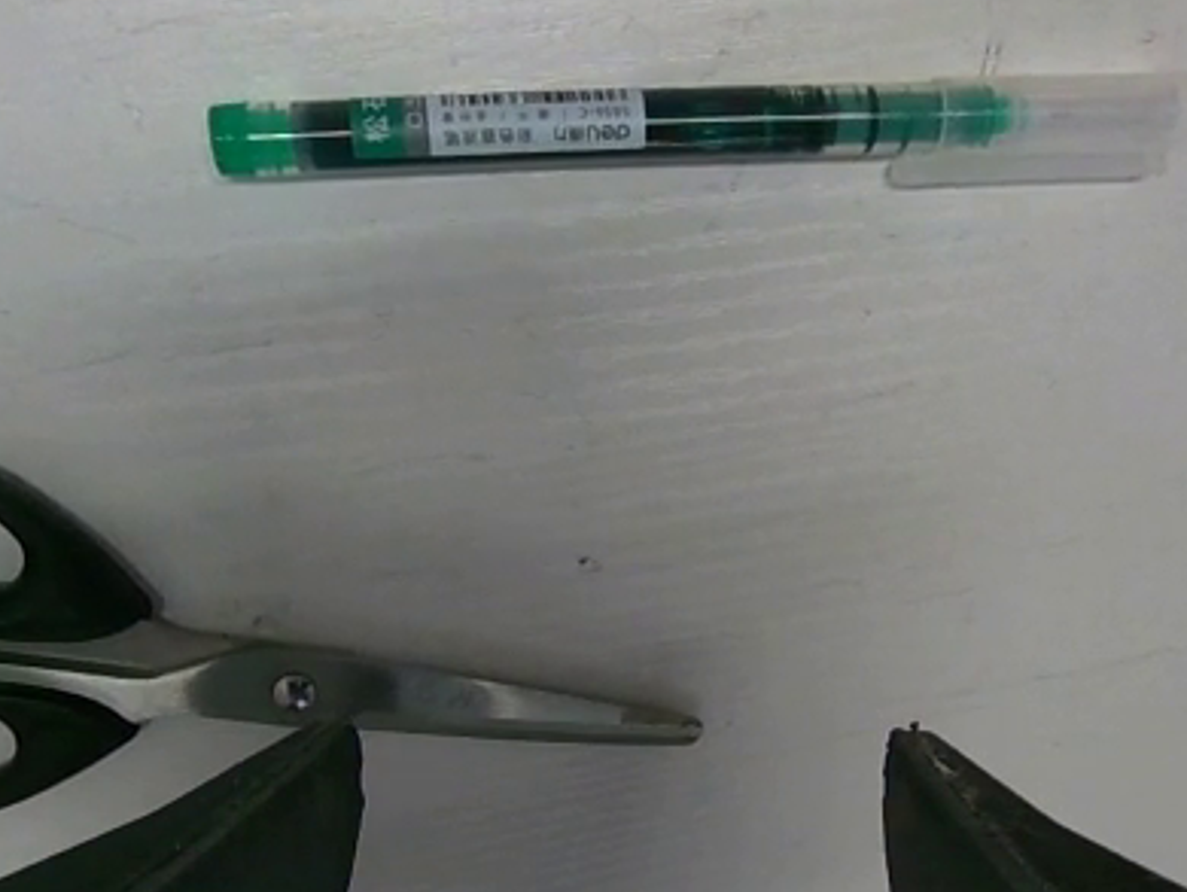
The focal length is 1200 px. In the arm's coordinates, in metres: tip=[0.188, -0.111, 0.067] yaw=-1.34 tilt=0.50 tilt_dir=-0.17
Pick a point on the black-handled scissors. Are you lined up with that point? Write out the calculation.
Black-handled scissors: pixel (56, 653)
Where the gripper would land: (556, 578)
Gap right in the picture ≈ -0.080 m
Gap up in the picture ≈ -0.004 m
Picture right, in the arm's axes = (cos(yaw), sin(yaw)) = (cos(-1.34), sin(-1.34)) = (0.229, -0.973)
Picture up, in the arm's axes = (-sin(yaw), cos(yaw)) = (0.973, 0.229)
Move = gap right × picture right + gap up × picture up = -0.080 × (0.229, -0.973) + (-0.004) × (0.973, 0.229) = (-0.022, 0.077) m
New position = tip + move = (0.188, -0.111) + (-0.022, 0.077) = (0.166, -0.034) m
Length of the move = √((-0.022)² + 0.077²) = 0.080 m
Lined up (within 0.02 m)? 0.080 ≥ 0.02, so no
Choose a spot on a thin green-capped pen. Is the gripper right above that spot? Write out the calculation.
Thin green-capped pen: pixel (996, 129)
Where the gripper would land: (556, 578)
Gap right in the picture ≈ 0.066 m
Gap up in the picture ≈ 0.070 m
Picture right, in the arm's axes = (cos(yaw), sin(yaw)) = (cos(-1.34), sin(-1.34)) = (0.229, -0.973)
Picture up, in the arm's axes = (-sin(yaw), cos(yaw)) = (0.973, 0.229)
Move = gap right × picture right + gap up × picture up = 0.066 × (0.229, -0.973) + 0.070 × (0.973, 0.229) = (0.083, -0.048) m
New position = tip + move = (0.188, -0.111) + (0.083, -0.048) = (0.271, -0.159) m
Length of the move = √(0.083² + (-0.048)²) = 0.096 m
Lined up (within 0.02 m)? 0.096 ≥ 0.02, so no
